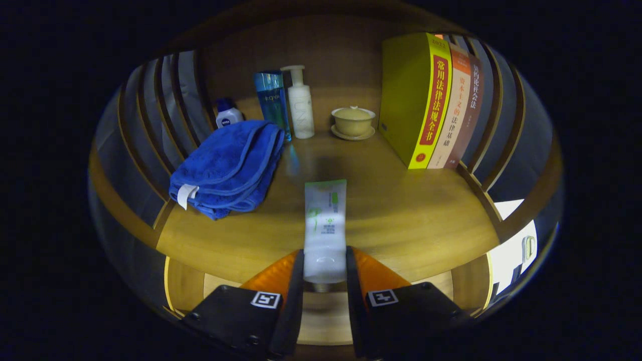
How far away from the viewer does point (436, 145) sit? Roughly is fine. approximately 22 cm
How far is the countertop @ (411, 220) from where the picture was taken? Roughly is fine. approximately 18 cm
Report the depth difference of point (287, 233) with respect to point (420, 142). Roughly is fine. approximately -3 cm
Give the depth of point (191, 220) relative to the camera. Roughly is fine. approximately 20 cm
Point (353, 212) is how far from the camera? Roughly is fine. approximately 20 cm
